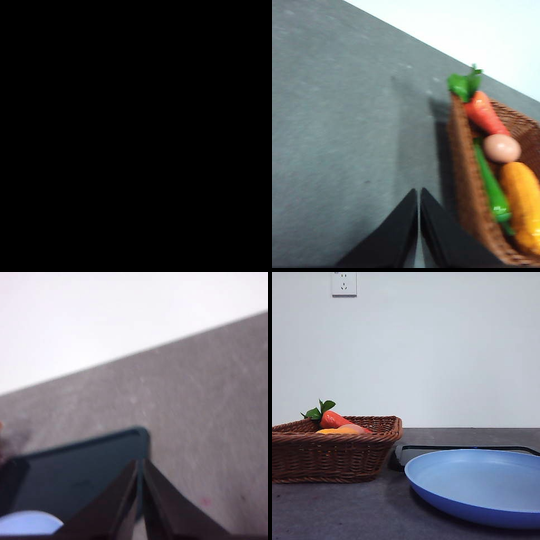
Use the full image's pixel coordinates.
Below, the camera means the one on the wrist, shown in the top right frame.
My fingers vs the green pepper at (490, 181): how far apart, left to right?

That's 8.4 cm to the right.

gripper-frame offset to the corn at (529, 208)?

12.1 cm to the right, 10.4 cm down and 13.0 cm forward, relative to the hand.

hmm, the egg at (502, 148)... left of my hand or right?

The egg at (502, 148)? right.

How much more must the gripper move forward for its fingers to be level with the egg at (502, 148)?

23.7 cm or so.

